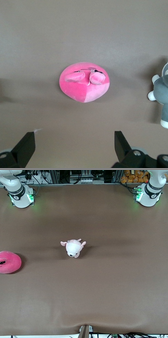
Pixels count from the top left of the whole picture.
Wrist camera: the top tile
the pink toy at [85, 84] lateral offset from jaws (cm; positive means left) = -1.8
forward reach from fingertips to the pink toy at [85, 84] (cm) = 27.9
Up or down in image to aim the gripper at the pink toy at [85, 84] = up
